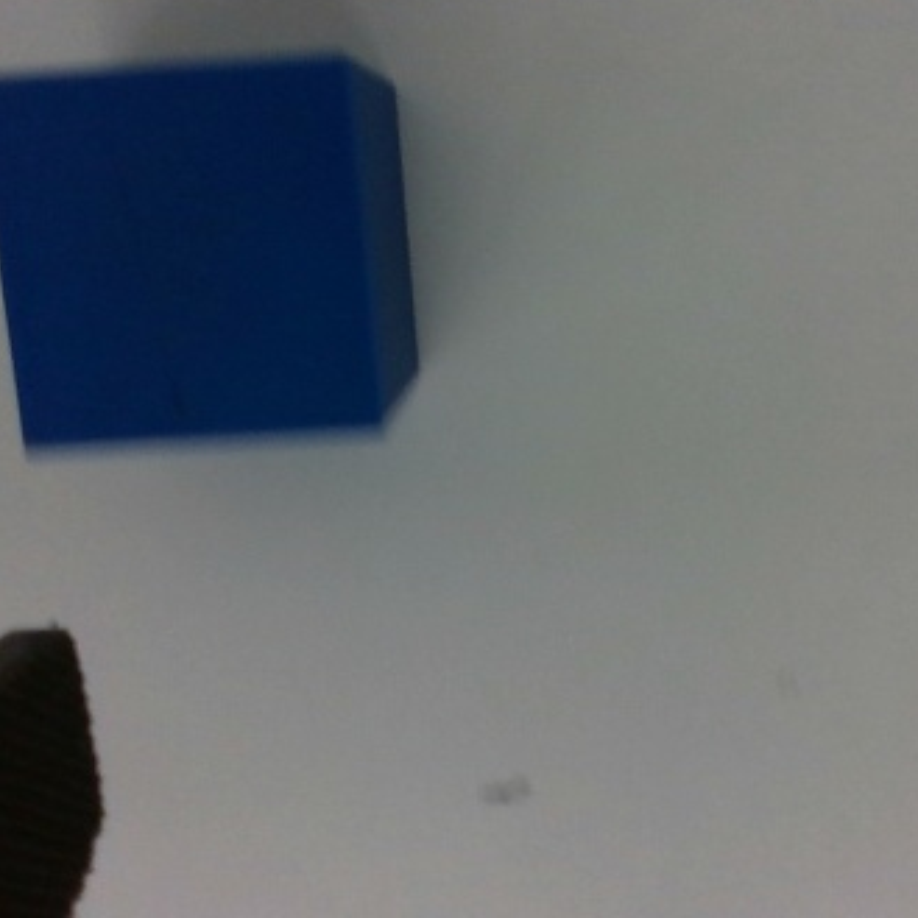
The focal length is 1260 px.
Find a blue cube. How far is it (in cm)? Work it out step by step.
Location: (199, 196)
Edges: (186, 64), (209, 434)
Span in the image = sqrt((209 - 186)**2 + (434 - 64)**2) = 371 px
Actual span ~ 4.9 cm
Distance from the camera = focal length * actual span / span in the image = 1260 * 4.9 / 371 = 16.6 cm
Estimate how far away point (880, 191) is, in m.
0.215
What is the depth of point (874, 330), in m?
0.219
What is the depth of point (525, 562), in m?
0.225
